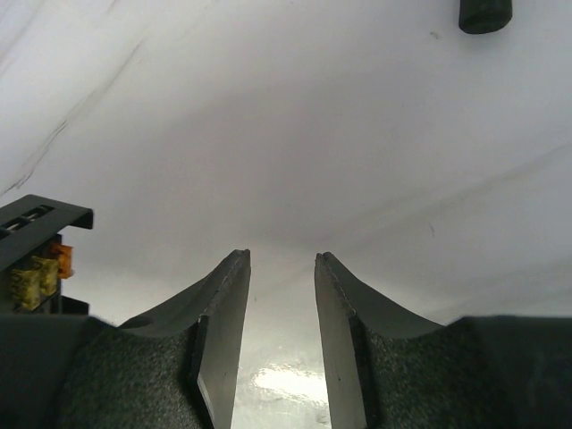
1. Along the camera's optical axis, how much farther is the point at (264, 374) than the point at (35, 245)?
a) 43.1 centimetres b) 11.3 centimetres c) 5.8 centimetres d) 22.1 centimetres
c
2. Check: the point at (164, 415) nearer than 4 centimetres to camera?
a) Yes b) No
b
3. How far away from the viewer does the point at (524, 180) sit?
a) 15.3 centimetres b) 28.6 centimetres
a
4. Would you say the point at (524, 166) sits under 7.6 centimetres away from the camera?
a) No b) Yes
a
